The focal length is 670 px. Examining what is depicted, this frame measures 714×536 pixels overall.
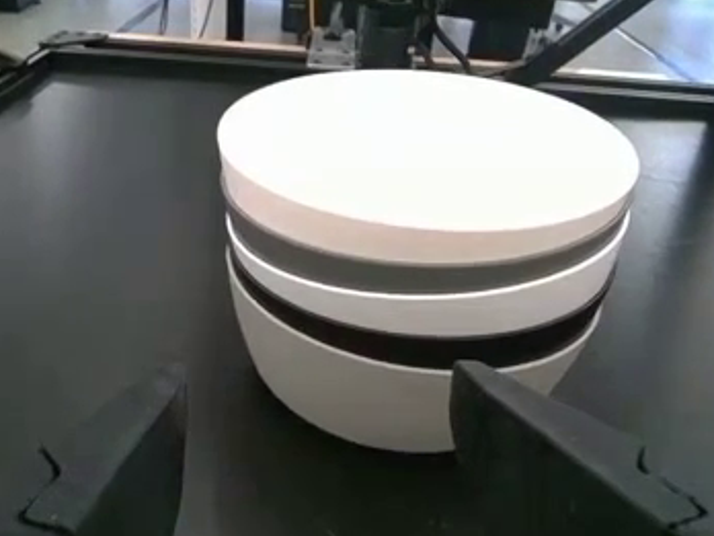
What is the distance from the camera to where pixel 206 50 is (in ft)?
2.481

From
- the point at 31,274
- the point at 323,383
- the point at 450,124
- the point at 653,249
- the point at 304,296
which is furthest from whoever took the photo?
the point at 653,249

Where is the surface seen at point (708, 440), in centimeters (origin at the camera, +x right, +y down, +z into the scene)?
(15.3, 7.6, 31.4)

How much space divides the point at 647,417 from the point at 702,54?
3.935 metres

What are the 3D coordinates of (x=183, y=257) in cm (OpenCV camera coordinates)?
(-10.6, -0.6, 39.3)

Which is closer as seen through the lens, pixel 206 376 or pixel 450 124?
pixel 450 124

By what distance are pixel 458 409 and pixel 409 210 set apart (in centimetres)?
10.7

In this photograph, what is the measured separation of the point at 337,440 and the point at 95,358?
0.403 feet

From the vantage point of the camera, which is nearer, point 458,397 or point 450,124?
point 458,397

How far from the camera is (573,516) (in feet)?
0.249

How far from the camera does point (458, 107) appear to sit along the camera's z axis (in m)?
0.285

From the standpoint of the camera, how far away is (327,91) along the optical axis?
294mm

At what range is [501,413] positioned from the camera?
0.091m

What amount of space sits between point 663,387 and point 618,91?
48.8 cm

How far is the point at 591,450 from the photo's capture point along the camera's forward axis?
0.077 m

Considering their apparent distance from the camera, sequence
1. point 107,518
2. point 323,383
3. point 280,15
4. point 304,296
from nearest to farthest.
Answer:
point 107,518
point 304,296
point 323,383
point 280,15

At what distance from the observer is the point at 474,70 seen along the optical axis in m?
0.764

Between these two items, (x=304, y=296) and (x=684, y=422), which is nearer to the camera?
(x=304, y=296)

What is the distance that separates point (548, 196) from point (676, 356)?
0.193m

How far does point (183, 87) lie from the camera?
677 mm

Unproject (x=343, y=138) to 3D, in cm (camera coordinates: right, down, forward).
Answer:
(-0.6, -4.8, 25.2)

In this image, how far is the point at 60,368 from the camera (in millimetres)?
296
